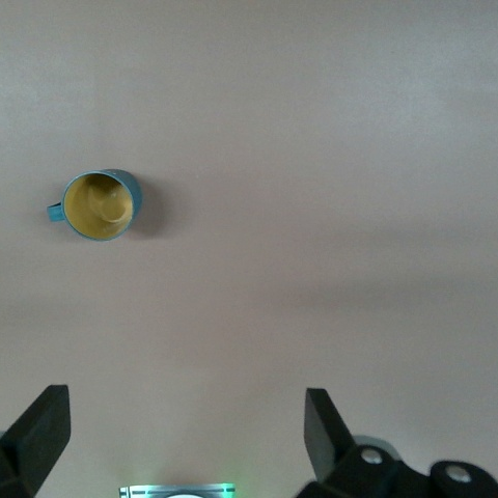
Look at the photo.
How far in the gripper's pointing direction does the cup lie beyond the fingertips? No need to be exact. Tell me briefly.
The remaining forward travel before the fingers are even with the cup is 41 centimeters.
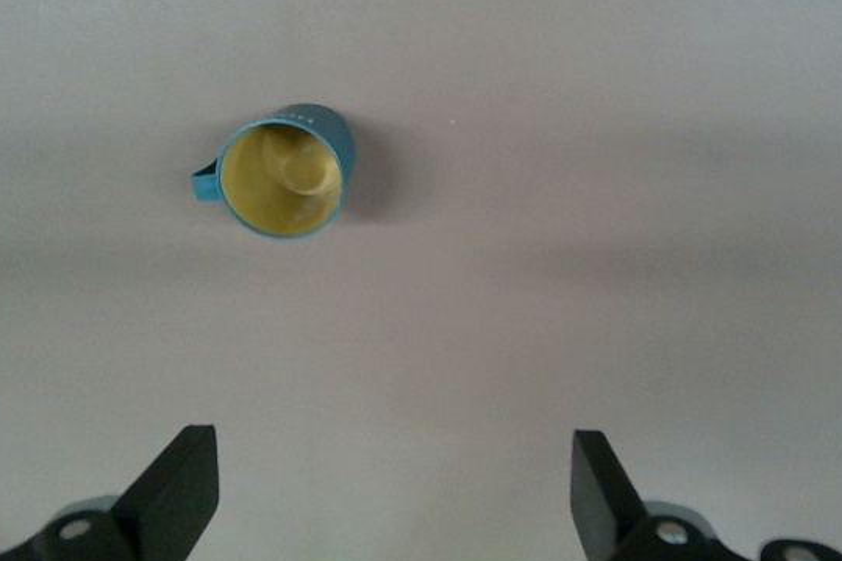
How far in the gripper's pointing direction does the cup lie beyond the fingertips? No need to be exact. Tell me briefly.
The remaining forward travel before the fingers are even with the cup is 34 centimeters.
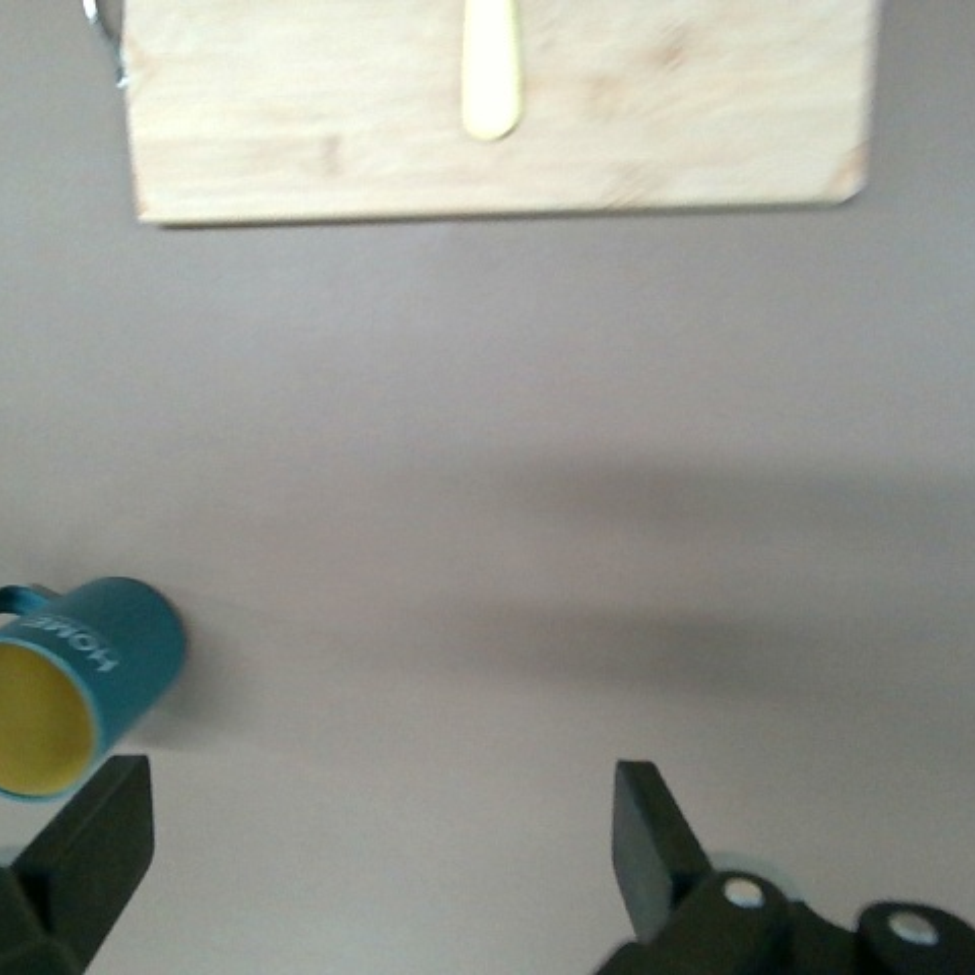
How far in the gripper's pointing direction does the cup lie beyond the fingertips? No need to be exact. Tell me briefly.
The remaining forward travel before the fingers are even with the cup is 21 centimeters.
